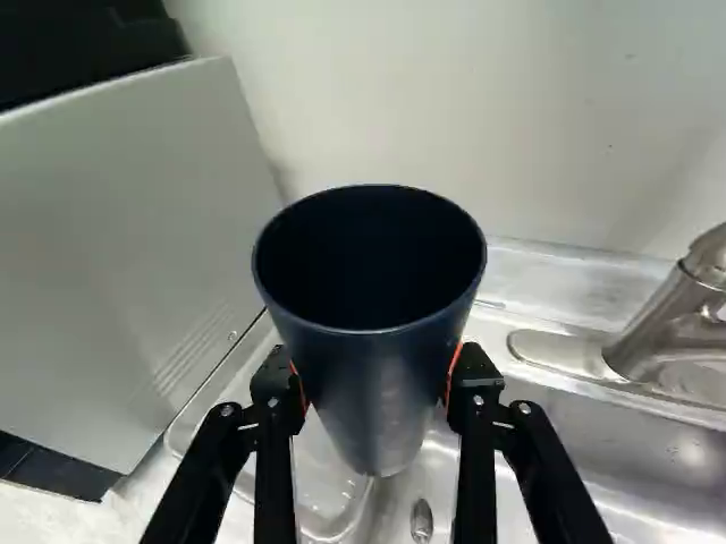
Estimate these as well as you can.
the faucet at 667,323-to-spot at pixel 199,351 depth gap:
2.7 inches
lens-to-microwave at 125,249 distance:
9.1 inches
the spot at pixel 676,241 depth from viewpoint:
12.3 inches
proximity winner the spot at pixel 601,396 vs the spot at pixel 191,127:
the spot at pixel 191,127
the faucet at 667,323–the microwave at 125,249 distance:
19.6 inches
